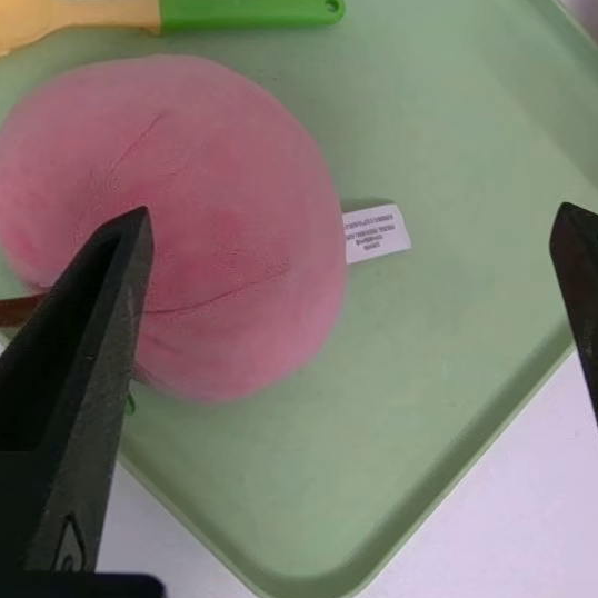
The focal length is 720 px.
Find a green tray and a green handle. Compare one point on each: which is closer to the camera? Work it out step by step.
Green tray: at (476, 118), depth ≈ 31.6 cm
Green handle: at (189, 9), depth ≈ 28.4 cm
Comparison: 28.4 < 31.6
Closer: green handle
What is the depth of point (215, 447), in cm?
28.4
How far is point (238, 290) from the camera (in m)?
0.21
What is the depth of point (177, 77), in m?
0.22
